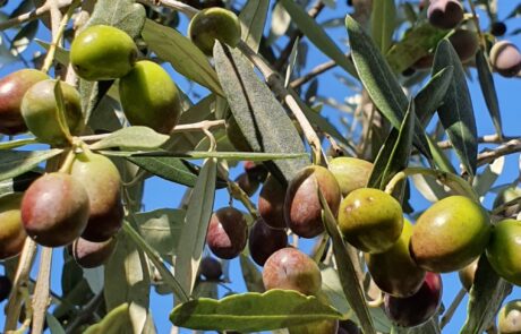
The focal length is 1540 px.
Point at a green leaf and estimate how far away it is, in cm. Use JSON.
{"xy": [379, 80], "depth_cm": 44.3}
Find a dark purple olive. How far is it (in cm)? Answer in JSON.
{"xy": [416, 303], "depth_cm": 40.2}
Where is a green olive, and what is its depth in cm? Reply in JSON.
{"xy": [450, 234], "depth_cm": 37.0}
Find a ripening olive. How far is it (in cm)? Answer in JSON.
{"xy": [100, 195], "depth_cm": 35.8}
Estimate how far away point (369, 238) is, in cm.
36.3
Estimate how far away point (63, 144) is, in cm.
37.4
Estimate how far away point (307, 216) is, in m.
0.374
